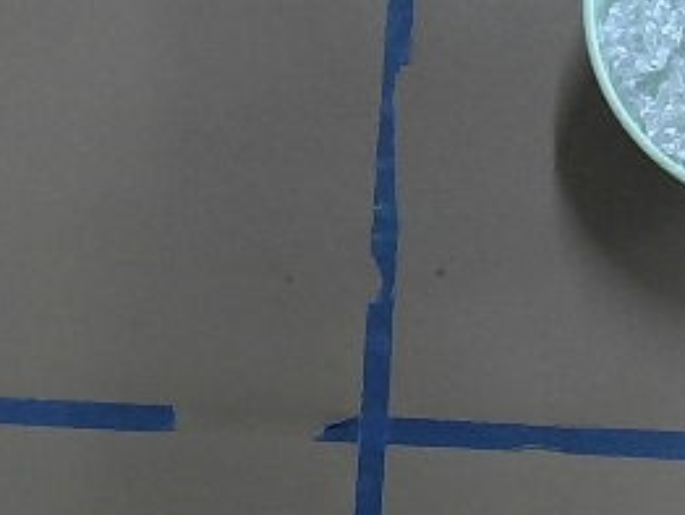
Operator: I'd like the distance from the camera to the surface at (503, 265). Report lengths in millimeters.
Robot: Approximately 428 mm
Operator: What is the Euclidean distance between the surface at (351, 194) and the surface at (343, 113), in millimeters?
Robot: Approximately 30 mm
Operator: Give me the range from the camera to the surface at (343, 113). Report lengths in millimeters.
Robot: Approximately 446 mm
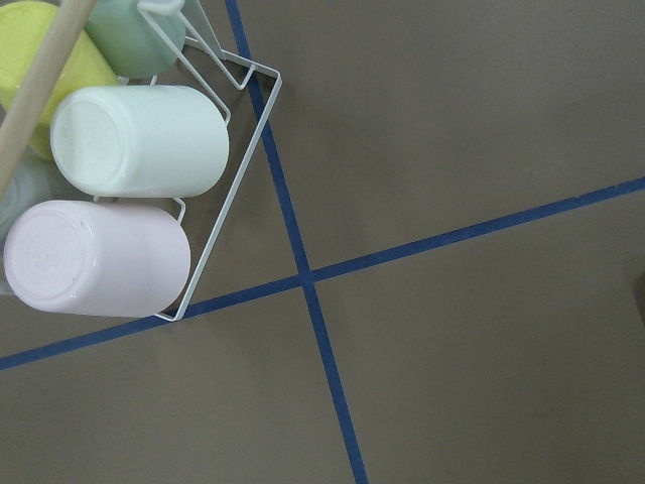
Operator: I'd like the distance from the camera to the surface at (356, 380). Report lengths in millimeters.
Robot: Approximately 382 mm
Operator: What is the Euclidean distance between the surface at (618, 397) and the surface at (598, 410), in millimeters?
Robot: Approximately 19 mm
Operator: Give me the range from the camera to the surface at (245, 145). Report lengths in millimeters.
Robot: Approximately 407 mm
